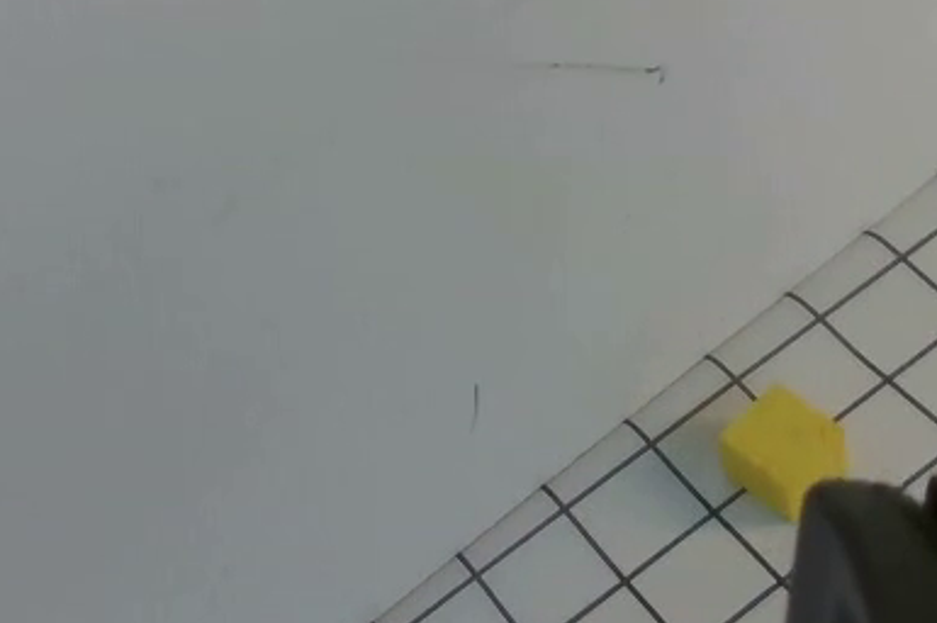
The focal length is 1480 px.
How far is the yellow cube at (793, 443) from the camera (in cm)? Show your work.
Real size ≈ 4.4 cm
Endpoints: (747, 490), (822, 414)
Size in the image = √((822 − 747)² + (490 − 414)²) = 107 px
Depth = focal length × real size ÷ size in the image = 1480 × 4.4 ÷ 107 = 60.9 cm
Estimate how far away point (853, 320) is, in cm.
65.6
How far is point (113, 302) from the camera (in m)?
0.444
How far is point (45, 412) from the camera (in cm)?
45.7
